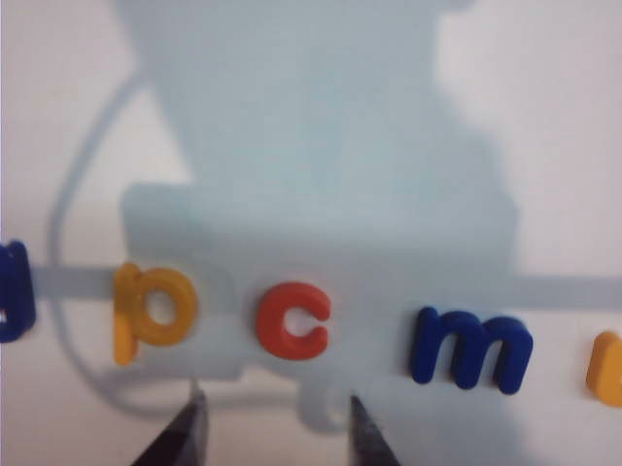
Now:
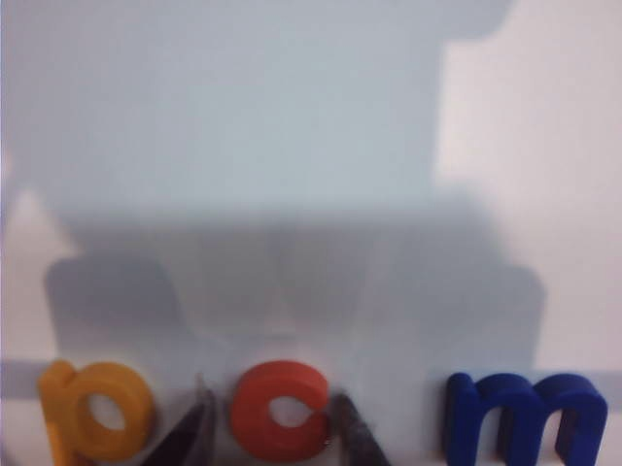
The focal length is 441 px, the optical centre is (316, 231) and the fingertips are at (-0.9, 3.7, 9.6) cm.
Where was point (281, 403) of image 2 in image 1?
[295, 311]
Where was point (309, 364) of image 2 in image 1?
[318, 287]
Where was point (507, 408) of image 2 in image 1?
[461, 336]
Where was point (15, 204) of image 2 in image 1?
[103, 144]
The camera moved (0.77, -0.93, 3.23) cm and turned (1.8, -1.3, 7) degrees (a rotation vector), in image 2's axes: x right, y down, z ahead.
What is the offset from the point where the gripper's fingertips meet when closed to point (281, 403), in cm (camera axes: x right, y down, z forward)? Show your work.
In image 1: (295, 311)
Lens distortion: small
Corrected for the turn = (295, 311) rotated by (-1.8, 1.3, -7) degrees = (316, 327)
Parallax in y = 327 - 403 = -76 px
Pixels from centre = 327 - 231 = 96 px
Depth = (focal length * move down - pixels from centre * move ahead) / parallax = (441 * (-0.93) - 96 * 3.23) / (-76) = (-410.13 - 310.08) / (-76) = -720.21 / (-76) = 9.5 cm
Right of the camera = (x - centre x) * depth / focal length = (281 - 316) * 9.5 / 441 = -0.8 cm
Down from the camera = (y - centre y) * depth / focal length = (403 - 231) * 9.5 / 441 = 3.7 cm
Offset = (right, down, depth) - fingertips = (-0.8, 3.7, 9.5) - (-0.9, 3.7, 9.6) = (0.1, 0.0, -0.1) cm
Between the fingers? yes
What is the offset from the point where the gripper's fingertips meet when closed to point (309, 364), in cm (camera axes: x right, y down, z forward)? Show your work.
In image 1: (318, 287)
Lens distortion: small
Corrected for the turn = (318, 287) rotated by (-1.8, 1.3, -7) degrees = (336, 300)
Parallax in y = 300 - 364 = -64 px
Pixels from centre = 300 - 231 = 69 px
Depth = (focal length * move down - pixels from centre * move ahead) / parallax = (441 * (-0.93) - 69 * 3.23) / (-64) = (-410.13 - 222.87) / (-64) = -633 / (-64) = 9.9 cm
Right of the camera = (x - centre x) * depth / focal length = (309 - 316) * 9.9 / 441 = -0.2 cm
Down from the camera = (y - centre y) * depth / focal length = (364 - 231) * 9.9 / 441 = 3.0 cm
Offset = (right, down, depth) - fingertips = (-0.2, 3.0, 9.9) - (-0.9, 3.7, 9.6) = (0.7, -0.7, 0.3) cm
Between the fingers? maybe
